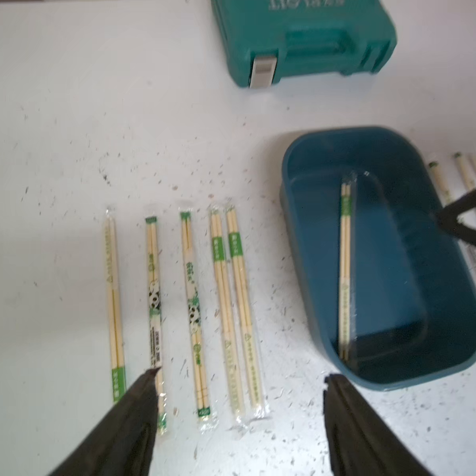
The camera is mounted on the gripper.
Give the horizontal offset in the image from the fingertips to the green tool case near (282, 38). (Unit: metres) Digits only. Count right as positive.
0.051
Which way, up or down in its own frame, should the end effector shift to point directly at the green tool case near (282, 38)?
up
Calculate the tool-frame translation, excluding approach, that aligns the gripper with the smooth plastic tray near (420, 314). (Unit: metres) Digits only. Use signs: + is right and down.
[0.202, 0.123]
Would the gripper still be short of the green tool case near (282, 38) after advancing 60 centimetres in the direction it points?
no
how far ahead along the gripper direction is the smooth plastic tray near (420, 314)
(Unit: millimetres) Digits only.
171
